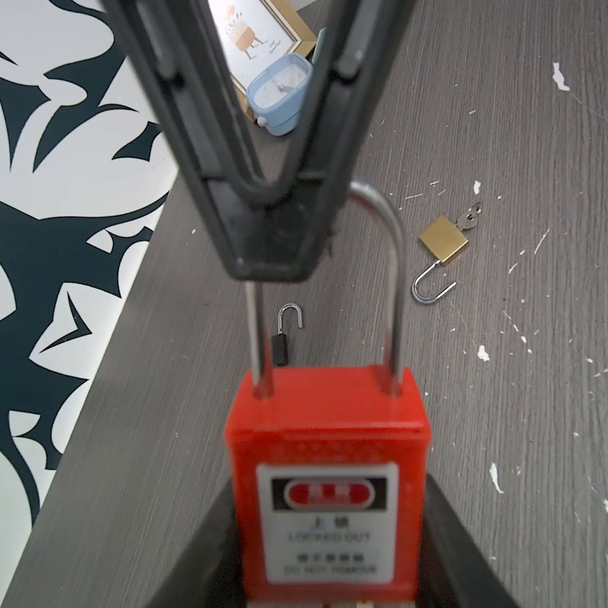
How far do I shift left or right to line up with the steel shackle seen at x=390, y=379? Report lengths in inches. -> 0.5 right
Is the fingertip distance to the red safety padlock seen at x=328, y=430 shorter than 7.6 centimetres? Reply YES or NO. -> YES
